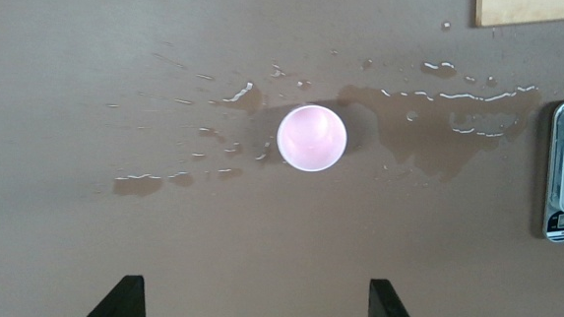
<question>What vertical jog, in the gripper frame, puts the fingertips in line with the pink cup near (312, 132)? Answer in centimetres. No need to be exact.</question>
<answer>Move 6 cm up.</answer>
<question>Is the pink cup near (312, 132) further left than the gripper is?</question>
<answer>no</answer>
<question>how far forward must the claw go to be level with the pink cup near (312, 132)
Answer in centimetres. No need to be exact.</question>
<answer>About 33 cm, forward only.</answer>
